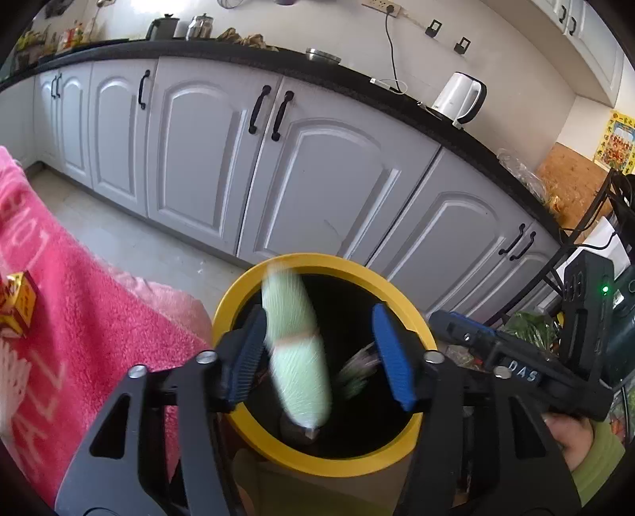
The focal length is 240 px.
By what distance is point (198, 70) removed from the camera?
1.421 feet

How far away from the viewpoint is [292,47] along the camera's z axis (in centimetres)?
77.1

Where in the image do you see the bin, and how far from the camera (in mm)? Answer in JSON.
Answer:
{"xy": [254, 431], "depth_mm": 152}

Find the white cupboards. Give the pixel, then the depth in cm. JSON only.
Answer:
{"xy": [318, 179], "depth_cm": 58.7}

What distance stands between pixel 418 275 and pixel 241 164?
2.010 feet

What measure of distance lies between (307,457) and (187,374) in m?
0.15

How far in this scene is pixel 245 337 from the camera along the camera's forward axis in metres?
0.09

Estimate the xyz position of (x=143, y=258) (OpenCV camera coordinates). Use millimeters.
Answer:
(-659, 23, 759)

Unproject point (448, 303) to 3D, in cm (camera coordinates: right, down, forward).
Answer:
(47.0, 18.2, 77.5)

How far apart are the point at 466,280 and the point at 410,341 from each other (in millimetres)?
761

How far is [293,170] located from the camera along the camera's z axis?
582mm

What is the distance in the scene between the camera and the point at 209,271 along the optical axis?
0.85 meters

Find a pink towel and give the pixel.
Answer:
[79, 298]

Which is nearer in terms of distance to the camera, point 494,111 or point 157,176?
point 157,176

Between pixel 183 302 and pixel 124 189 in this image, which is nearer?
pixel 183 302

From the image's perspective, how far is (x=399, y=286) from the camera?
762mm

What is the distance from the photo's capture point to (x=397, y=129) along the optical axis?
47.2 centimetres

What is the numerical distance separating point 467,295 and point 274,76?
2.904ft

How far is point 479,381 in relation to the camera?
0.07m

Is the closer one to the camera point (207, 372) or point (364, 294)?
point (207, 372)
